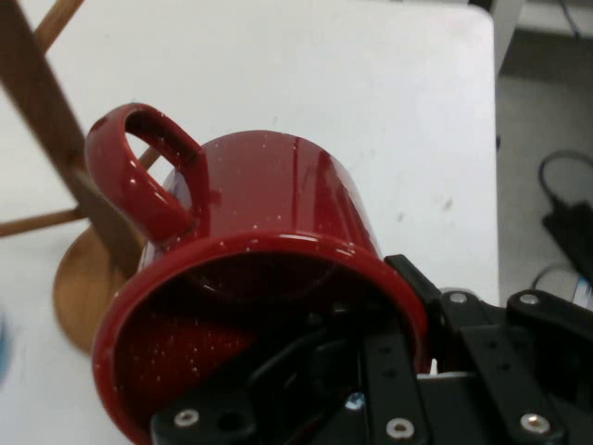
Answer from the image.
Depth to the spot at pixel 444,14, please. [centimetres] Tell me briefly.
65.9 centimeters, roughly.
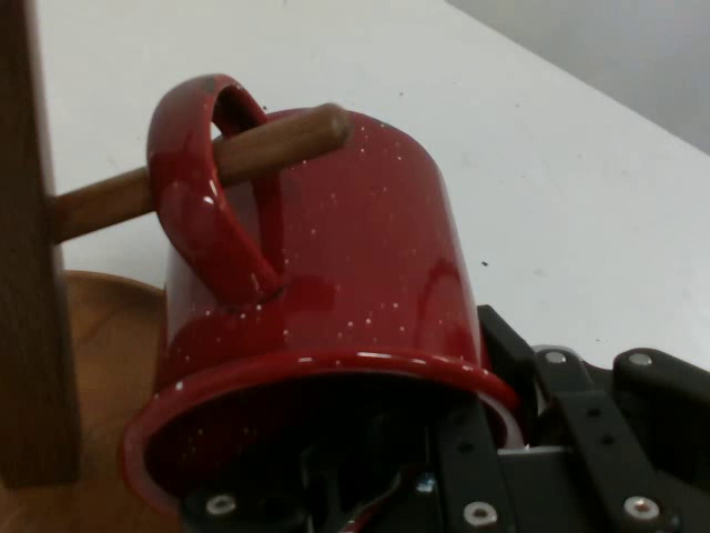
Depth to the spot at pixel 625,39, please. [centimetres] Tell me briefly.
80.5 centimeters, roughly.
